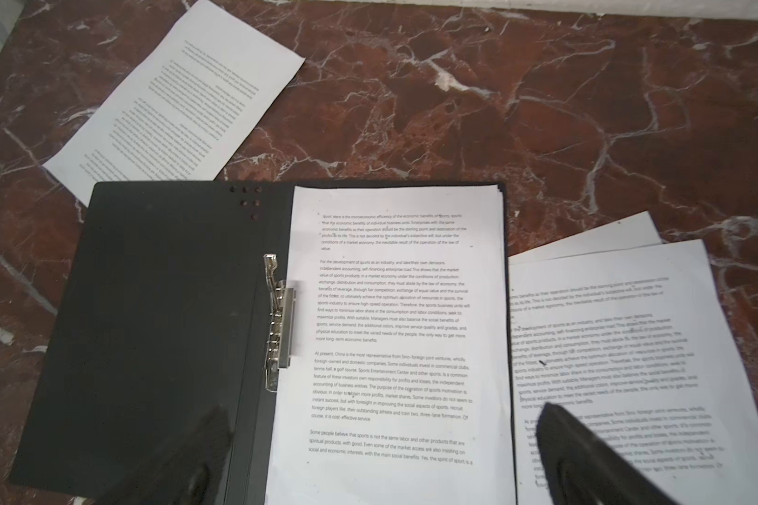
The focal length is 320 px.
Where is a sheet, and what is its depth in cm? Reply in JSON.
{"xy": [393, 436], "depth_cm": 28.0}
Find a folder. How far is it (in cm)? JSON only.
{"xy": [170, 339], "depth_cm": 33.0}
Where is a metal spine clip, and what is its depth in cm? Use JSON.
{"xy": [281, 295], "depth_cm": 32.2}
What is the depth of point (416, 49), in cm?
37.9
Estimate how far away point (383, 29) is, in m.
0.39
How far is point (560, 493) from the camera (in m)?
0.08
